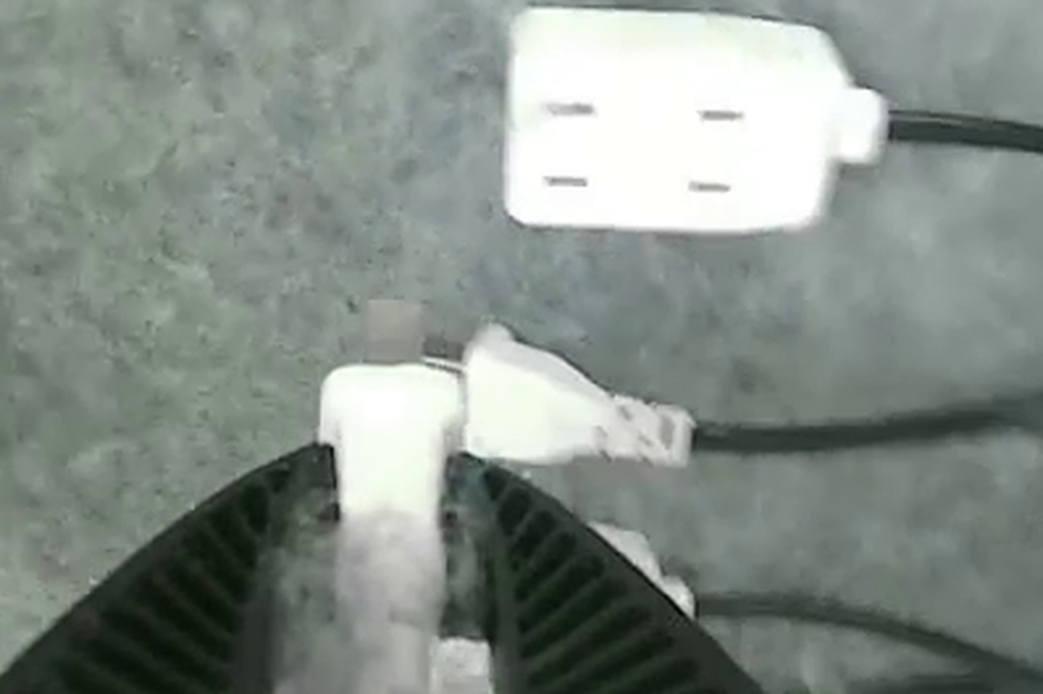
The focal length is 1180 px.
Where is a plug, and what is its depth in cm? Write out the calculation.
Pixel: (671, 122)
Edge pixels: (509, 115), (887, 131)
Apparent span = sqrt((887 - 509)^2 + (131 - 115)^2) = 378 px
Actual span ≈ 6.2 cm
Depth = focal length * actual span / apparent span = 1180 * 6.2 / 378 = 19.4 cm
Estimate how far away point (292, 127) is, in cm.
20.3
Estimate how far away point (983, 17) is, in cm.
18.8
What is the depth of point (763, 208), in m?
0.187
